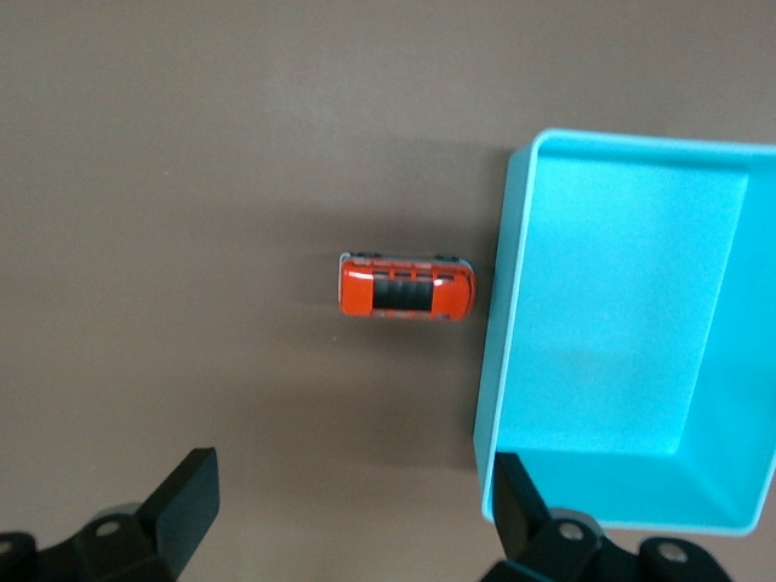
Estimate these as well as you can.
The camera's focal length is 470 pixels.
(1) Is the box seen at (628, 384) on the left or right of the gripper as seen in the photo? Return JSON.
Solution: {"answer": "right"}
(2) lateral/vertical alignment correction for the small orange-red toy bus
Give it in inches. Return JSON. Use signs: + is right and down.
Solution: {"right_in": 0.2, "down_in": -1.6}
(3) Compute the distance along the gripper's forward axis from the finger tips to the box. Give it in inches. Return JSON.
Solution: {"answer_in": 11.9}
